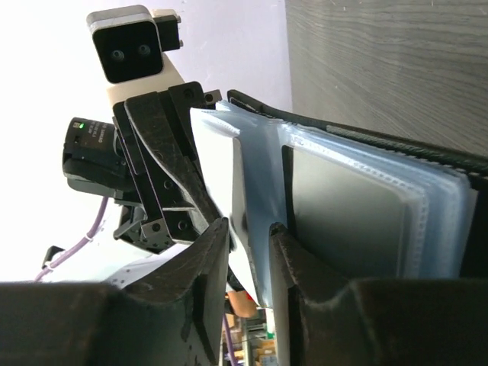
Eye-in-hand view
[request] After exchanging the two side halves of this picture, would the right half contain the grey credit card at x=346, y=213?
(A) yes
(B) no
[reply] B
[request] If this shot were printed on clear film and looked at from the front, would the grey credit card at x=346, y=213 appear on the left or right of the blue sleeve at x=259, y=191?
(A) left
(B) right
[reply] B
